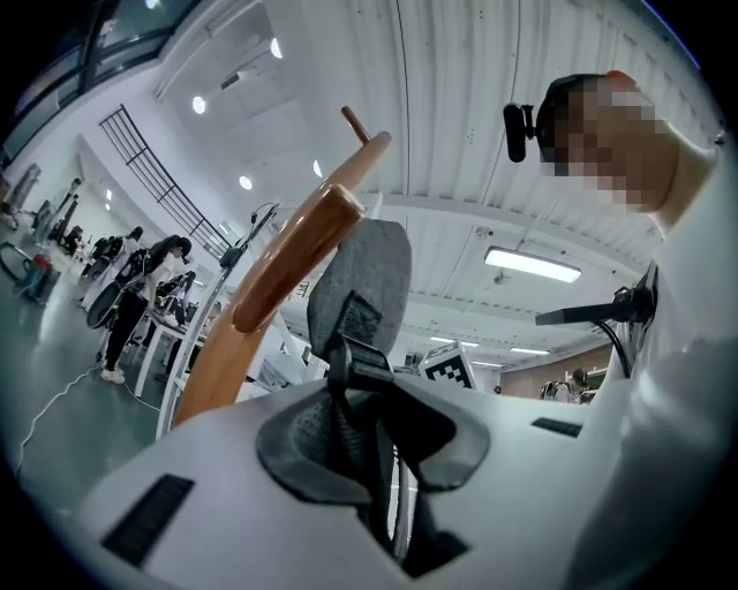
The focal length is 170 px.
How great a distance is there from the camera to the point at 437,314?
3.617m

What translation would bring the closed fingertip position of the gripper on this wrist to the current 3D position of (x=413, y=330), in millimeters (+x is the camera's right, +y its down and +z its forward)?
(1216, 986, 4506)

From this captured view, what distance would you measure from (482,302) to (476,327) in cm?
104.1

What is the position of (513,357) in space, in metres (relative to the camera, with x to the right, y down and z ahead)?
(4.431, 2.011, 4.233)

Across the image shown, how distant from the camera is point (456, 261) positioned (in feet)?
7.388

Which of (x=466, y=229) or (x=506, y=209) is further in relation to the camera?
(x=466, y=229)

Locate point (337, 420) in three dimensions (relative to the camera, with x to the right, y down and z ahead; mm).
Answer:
(-17, 70, 82)

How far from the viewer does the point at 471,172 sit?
1188 mm

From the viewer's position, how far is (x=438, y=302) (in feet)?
10.616

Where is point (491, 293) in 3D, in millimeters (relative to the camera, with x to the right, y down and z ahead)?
(2134, 19, 2655)

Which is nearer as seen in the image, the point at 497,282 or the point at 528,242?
the point at 528,242

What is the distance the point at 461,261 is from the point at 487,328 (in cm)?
245.6

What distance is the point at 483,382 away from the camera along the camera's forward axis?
445.2 cm

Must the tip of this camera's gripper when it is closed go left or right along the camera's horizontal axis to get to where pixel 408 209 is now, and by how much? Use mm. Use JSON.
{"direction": "right", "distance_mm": 378}

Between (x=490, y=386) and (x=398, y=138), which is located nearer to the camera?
(x=398, y=138)

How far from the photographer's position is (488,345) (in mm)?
4095

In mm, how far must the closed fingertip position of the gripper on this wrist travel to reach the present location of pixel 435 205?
1739

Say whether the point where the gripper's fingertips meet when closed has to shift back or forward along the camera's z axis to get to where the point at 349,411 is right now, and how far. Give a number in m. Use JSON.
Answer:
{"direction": "back", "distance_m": 0.028}

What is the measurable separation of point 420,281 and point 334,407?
9.936 feet

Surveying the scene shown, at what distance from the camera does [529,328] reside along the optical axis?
306.2cm

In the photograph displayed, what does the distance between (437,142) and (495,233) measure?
1173 mm

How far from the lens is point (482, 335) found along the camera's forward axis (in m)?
4.075

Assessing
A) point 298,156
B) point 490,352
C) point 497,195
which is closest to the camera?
point 497,195

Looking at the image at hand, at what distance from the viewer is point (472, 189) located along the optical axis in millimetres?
1324

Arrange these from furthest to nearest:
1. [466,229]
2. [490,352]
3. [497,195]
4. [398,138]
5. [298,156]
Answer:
1. [490,352]
2. [466,229]
3. [298,156]
4. [497,195]
5. [398,138]

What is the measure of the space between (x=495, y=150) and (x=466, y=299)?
8.564 ft

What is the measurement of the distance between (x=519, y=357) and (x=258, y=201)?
7471 mm
